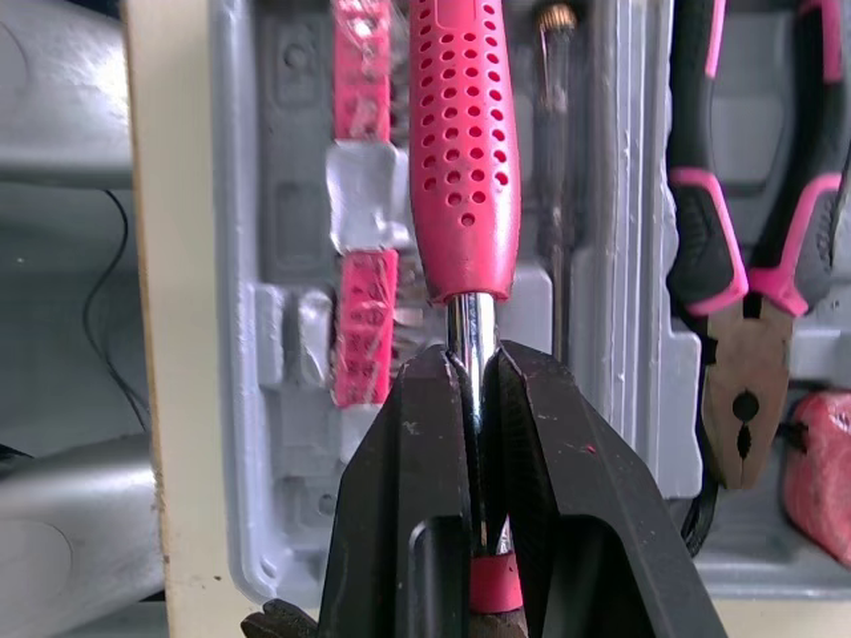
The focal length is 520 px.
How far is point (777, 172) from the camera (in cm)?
16.1
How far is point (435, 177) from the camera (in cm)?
9.9
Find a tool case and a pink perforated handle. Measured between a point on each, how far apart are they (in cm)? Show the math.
Tool case: pixel (287, 225), depth ≈ 16.0 cm
Pink perforated handle: pixel (466, 162), depth ≈ 9.8 cm
Offset across the image ≈ 5.0 cm
Depth offset = 16.0 - 9.8 = 6.2 cm
Distance = √(offset across the image² + depth offset²) = √(5.0² + 6.2²) = 8.0 cm
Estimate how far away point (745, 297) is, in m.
0.160
